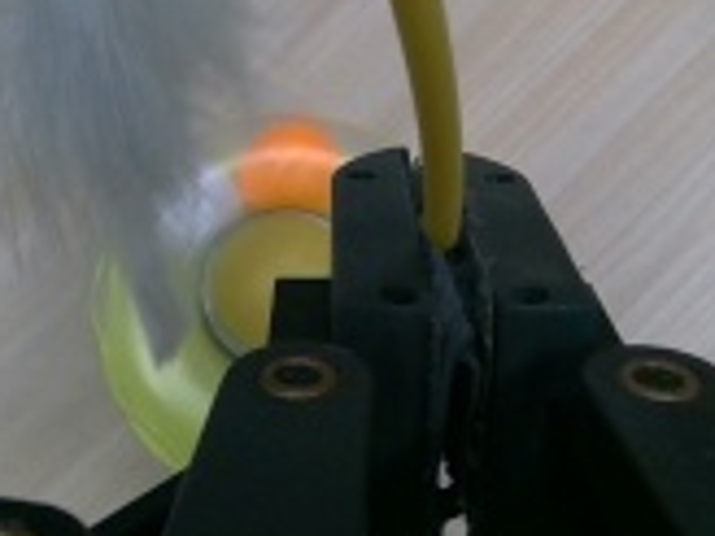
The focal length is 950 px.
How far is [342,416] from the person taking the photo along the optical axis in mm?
72

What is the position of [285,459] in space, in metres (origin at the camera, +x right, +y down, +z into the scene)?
(-0.005, 0.013, 0.067)

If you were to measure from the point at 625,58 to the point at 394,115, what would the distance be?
3.05 inches

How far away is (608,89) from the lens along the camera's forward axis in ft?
0.985

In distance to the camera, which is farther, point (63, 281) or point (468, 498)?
point (63, 281)

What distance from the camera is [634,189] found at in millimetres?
297

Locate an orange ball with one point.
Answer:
(289, 167)

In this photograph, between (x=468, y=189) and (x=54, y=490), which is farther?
(x=54, y=490)

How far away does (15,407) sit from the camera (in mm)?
277

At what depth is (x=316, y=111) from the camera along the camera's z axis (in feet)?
0.963

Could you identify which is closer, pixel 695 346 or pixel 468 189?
pixel 468 189

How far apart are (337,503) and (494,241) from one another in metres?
0.044

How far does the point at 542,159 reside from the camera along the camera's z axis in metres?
0.296

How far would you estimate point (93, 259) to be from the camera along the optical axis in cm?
28.5

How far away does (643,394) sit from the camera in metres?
0.074

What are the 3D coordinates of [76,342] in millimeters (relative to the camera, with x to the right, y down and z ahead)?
(-83, 21, 281)

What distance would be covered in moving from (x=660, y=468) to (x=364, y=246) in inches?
1.72

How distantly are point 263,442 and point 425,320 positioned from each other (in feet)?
0.078
